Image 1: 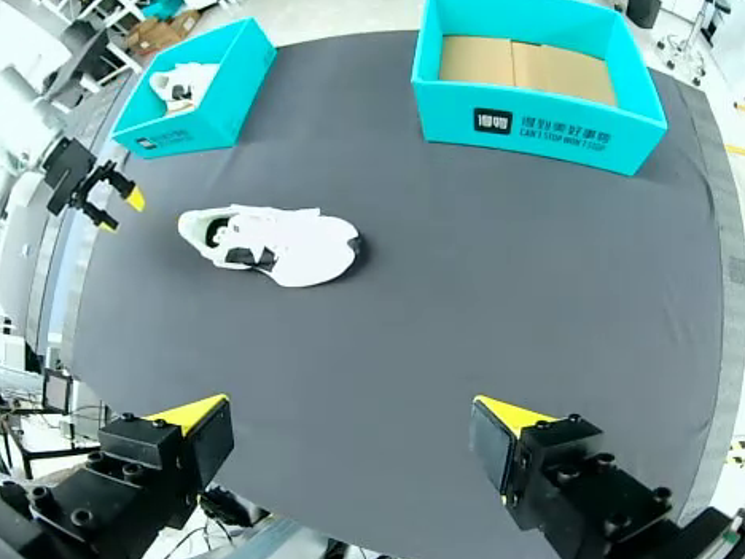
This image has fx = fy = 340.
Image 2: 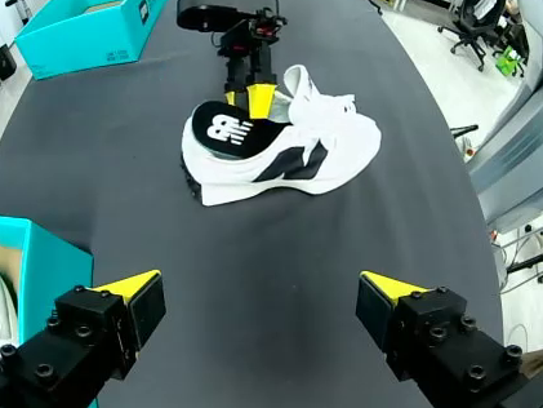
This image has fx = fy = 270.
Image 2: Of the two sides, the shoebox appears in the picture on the left.
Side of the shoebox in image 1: right.
